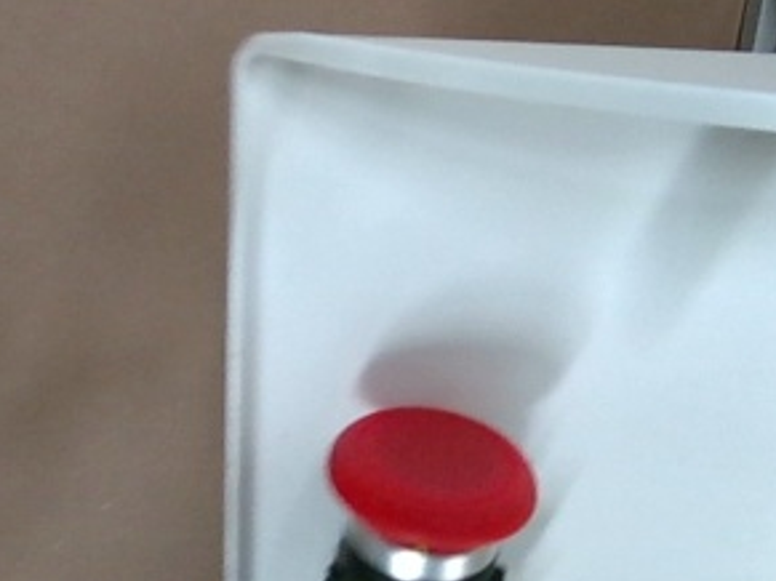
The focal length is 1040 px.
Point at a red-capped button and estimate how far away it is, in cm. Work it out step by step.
Position in the image: (430, 475)
Opposite edges: (332, 481), (534, 481)
Size in the image = 534 − 332 = 202 px
Physical size ≈ 3.6 cm
Distance from the camera = focal length × physical size ÷ size in the image = 1040 × 3.6 ÷ 202 = 18.5 cm
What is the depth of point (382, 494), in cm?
17.6
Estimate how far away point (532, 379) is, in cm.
19.3
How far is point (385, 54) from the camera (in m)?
0.14
